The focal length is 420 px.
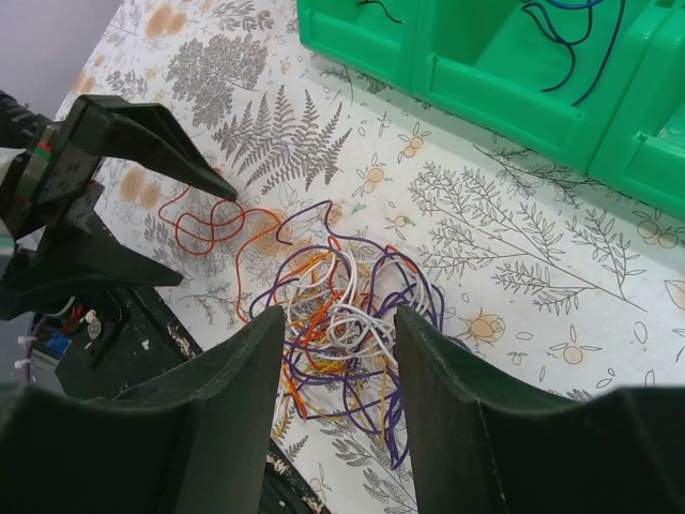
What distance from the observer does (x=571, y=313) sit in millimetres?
227

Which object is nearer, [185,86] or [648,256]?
[648,256]

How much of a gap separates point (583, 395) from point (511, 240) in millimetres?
93

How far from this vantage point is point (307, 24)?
319 millimetres

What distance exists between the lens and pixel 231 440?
0.267 feet

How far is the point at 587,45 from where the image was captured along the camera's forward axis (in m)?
0.252

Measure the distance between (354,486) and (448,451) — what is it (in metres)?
0.216

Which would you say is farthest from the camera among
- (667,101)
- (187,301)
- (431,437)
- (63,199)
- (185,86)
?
(185,86)

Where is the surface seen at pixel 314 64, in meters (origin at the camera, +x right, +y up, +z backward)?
(-0.025, 0.172, -0.366)

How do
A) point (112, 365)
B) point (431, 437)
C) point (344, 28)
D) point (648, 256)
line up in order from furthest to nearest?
1. point (112, 365)
2. point (344, 28)
3. point (648, 256)
4. point (431, 437)

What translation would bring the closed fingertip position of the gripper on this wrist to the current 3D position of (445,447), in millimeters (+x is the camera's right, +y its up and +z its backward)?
(21, -15, 71)

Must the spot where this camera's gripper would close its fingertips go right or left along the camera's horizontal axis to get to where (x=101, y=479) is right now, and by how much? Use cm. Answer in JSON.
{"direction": "left", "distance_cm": 2.5}

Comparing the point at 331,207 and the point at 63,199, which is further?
the point at 331,207

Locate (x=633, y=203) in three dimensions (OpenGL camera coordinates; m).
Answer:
(0.157, 0.031, -0.225)

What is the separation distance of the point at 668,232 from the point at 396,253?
149 mm

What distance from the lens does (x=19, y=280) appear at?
0.229 metres

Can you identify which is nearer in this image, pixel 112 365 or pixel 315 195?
pixel 315 195

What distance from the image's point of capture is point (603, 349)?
21.6 cm

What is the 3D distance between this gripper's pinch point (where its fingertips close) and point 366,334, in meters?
0.128

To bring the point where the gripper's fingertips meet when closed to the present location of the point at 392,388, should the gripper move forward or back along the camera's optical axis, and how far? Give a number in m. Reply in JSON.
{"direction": "forward", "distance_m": 0.116}

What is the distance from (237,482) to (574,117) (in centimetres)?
21.4

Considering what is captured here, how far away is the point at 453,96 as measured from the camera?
25.4 cm

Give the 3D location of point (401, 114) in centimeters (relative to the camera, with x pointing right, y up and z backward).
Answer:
(4.4, 10.9, -31.0)

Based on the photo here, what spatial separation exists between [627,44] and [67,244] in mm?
328

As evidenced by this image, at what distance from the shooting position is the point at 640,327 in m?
0.211

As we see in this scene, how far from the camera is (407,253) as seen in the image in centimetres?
28.2

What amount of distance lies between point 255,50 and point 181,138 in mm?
173
